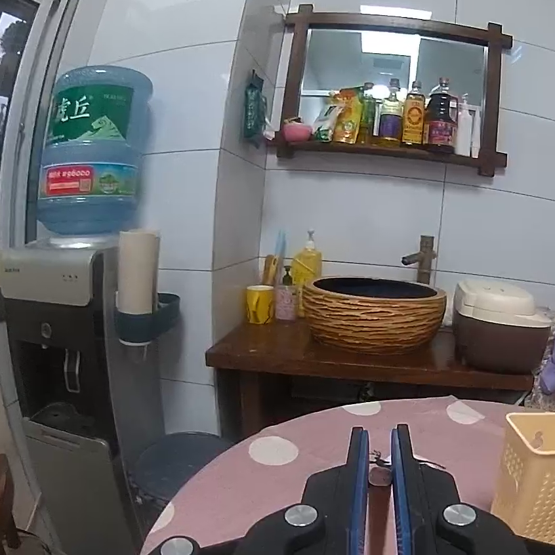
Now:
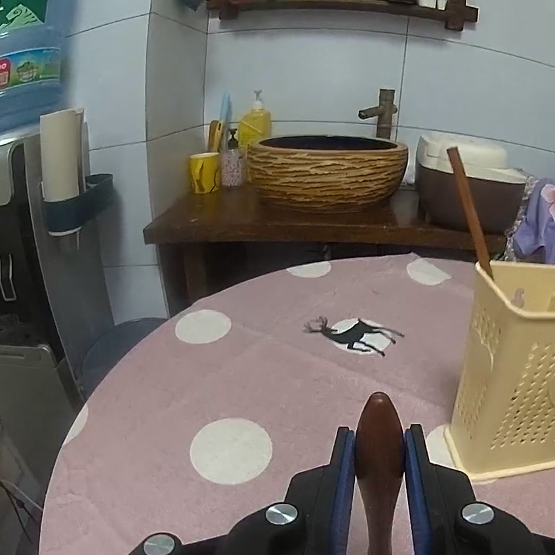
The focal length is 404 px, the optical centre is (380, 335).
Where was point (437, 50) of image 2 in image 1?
[471, 196]
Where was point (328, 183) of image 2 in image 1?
[376, 328]
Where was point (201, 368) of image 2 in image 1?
[276, 485]
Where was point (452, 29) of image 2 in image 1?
[484, 176]
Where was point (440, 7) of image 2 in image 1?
[474, 155]
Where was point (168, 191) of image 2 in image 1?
[227, 318]
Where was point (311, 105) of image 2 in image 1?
[358, 248]
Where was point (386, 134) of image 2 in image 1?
[425, 278]
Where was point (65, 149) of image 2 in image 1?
[142, 269]
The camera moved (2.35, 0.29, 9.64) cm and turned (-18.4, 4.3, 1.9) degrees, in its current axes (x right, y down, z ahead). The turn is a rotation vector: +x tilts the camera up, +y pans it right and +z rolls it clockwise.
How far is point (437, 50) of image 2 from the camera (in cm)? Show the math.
Match in image 1: (471, 196)
Lens distortion: too large to triangulate
Depth ≈ 96.7 cm
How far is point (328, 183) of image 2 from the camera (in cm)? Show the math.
Match in image 1: (376, 328)
Lens distortion: too large to triangulate
Depth ≈ 76.9 cm
